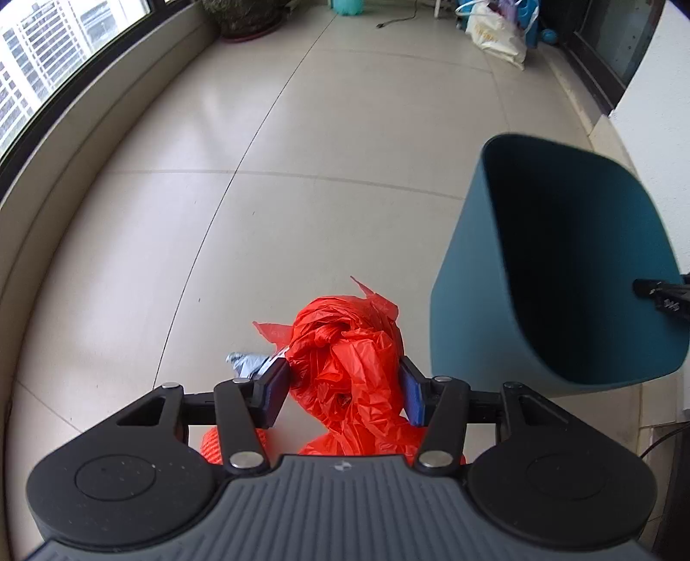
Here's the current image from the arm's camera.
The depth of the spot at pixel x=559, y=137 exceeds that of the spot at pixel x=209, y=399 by fifty-four centimetres.
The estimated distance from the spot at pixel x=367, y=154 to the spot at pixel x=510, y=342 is fifty-two centimetres.
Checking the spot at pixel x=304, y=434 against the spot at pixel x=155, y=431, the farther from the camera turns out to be the spot at pixel x=304, y=434.
